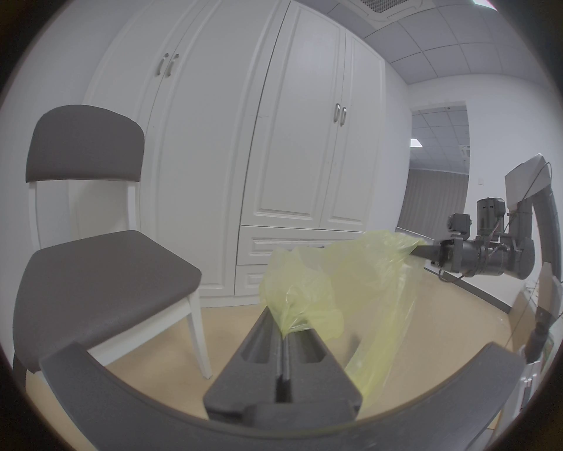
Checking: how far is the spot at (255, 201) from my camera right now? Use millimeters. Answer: 608mm.
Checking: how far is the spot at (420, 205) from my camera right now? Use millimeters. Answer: 4348mm.
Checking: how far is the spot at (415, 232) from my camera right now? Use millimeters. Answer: 4643mm.
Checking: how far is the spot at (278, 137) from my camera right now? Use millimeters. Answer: 565mm.
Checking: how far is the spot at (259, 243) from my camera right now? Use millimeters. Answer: 664mm.
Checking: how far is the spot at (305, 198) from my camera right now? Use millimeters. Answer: 691mm.
